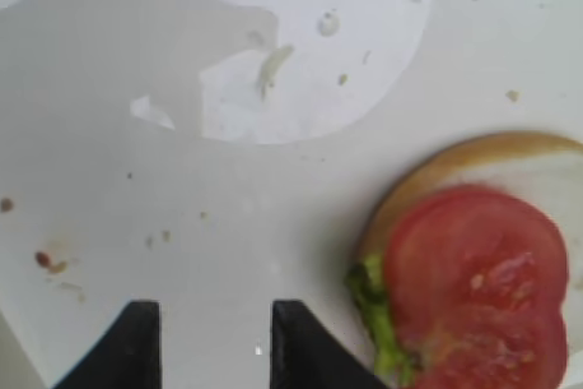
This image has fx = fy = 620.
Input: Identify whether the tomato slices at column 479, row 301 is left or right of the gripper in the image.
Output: Right.
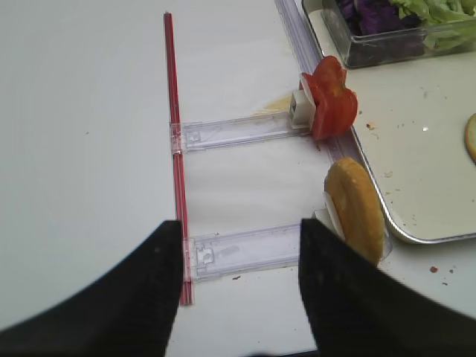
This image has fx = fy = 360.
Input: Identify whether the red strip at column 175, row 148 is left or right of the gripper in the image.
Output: Left.
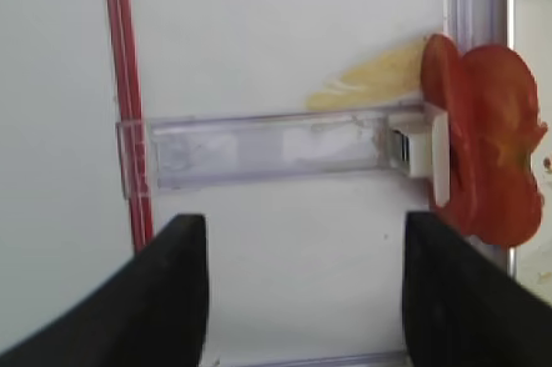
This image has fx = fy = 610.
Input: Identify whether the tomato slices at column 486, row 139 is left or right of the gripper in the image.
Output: Right.
